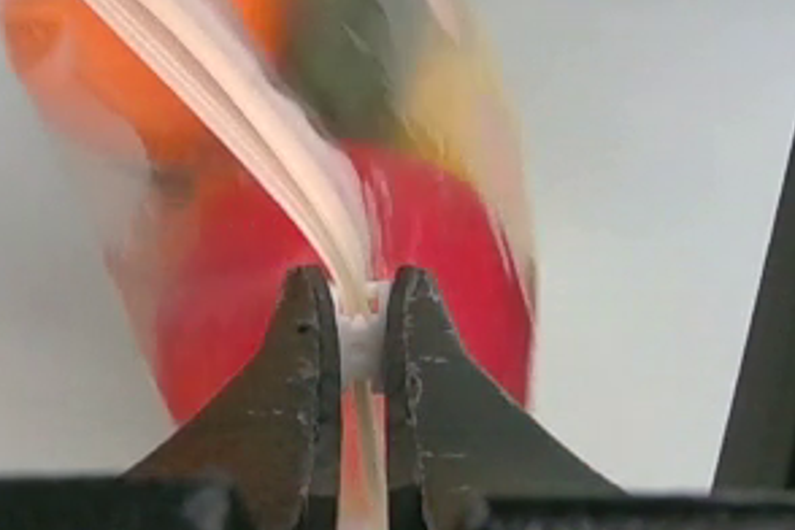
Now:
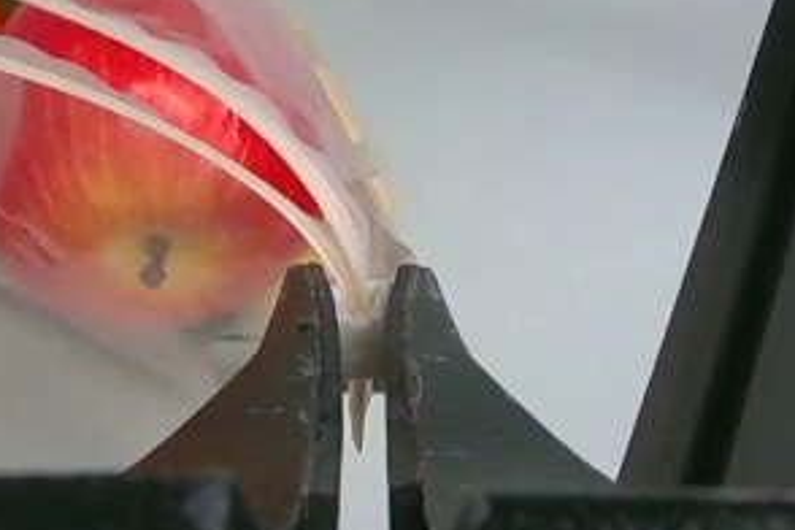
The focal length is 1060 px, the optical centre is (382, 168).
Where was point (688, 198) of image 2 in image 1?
[777, 115]
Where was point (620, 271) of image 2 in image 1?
[714, 198]
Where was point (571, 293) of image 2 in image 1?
[667, 226]
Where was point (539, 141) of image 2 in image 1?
[618, 81]
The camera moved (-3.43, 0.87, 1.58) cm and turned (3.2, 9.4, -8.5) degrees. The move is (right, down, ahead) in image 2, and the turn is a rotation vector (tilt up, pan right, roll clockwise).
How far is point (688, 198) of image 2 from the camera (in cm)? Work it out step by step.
In image 1: (777, 115)
Lens distortion: small
With the camera's turn undone = (777, 115) rotated by (-3.2, -9.4, 8.5) degrees = (588, 219)
Shift in x = 588 - 688 = -100 px
Pixels from centre = 588 - 382 = 206 px
Depth = (focal length * move right - pixels from centre * move ahead) / shift = (1060 * (-3.43) - 206 * 1.58) / (-100) = (-3635.8 - 325.48) / (-100) = -3961.28 / (-100) = 39.6 cm
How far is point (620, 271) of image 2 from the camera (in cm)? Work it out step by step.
In image 1: (714, 198)
Lens distortion: small
With the camera's turn undone = (714, 198) rotated by (-3.2, -9.4, 8.5) degrees = (520, 290)
Shift in x = 520 - 620 = -100 px
Pixels from centre = 520 - 382 = 138 px
Depth = (focal length * move right - pixels from centre * move ahead) / shift = (1060 * (-3.43) - 138 * 1.58) / (-100) = (-3635.8 - 218.04) / (-100) = -3853.84 / (-100) = 38.5 cm
